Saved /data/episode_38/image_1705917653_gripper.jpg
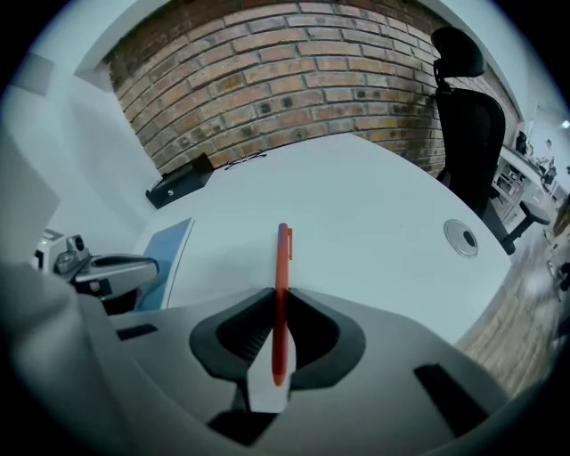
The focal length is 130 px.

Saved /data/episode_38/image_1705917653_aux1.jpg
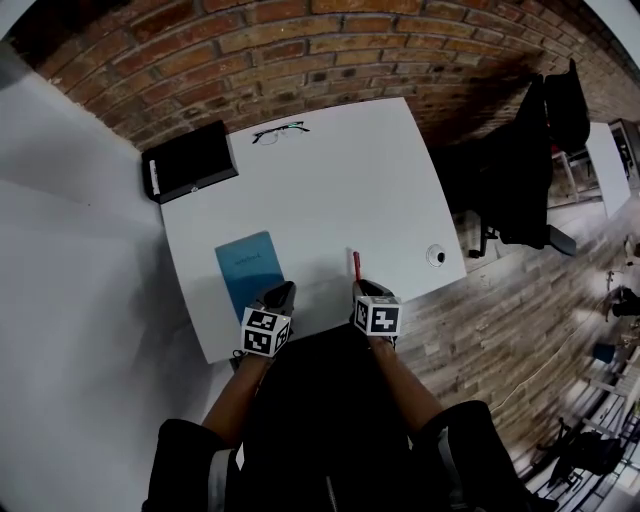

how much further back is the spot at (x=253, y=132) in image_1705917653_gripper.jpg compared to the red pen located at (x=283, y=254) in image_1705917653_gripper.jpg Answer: 29.2 cm
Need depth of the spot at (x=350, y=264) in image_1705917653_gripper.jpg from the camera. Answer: 13.6 cm
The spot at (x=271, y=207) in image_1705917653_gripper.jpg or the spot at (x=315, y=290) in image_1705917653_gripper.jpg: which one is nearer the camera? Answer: The spot at (x=315, y=290) in image_1705917653_gripper.jpg
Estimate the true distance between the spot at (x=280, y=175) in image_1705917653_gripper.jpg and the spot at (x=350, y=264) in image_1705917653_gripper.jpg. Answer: 24.3 cm
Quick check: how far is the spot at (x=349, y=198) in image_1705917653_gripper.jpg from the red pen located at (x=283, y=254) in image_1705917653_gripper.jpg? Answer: 14.5 cm
